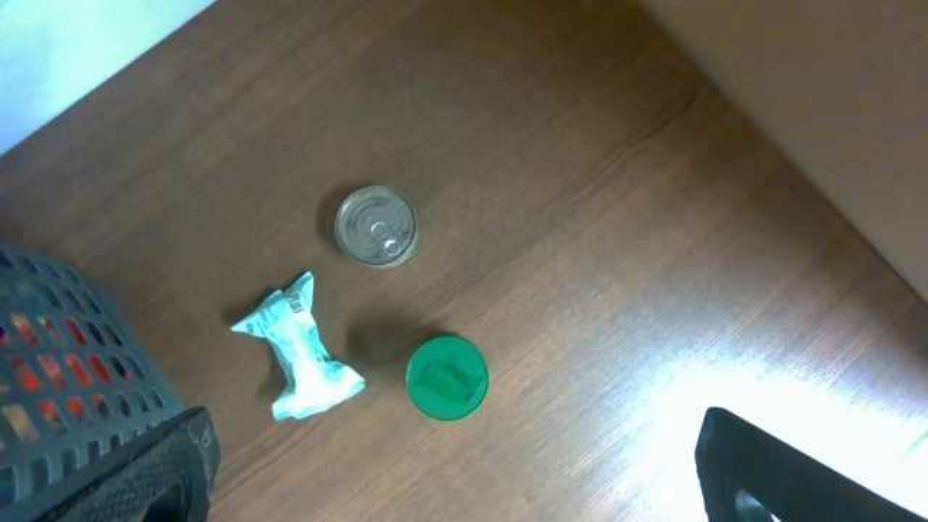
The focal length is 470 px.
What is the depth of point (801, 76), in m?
0.414
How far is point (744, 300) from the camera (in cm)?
46.5
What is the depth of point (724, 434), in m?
0.085
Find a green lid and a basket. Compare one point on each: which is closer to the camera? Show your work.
Green lid: pixel (445, 371), depth ≈ 37.1 cm
Basket: pixel (89, 393), depth ≈ 33.1 cm
Depths: 33.1 < 37.1
Closer to the camera: basket
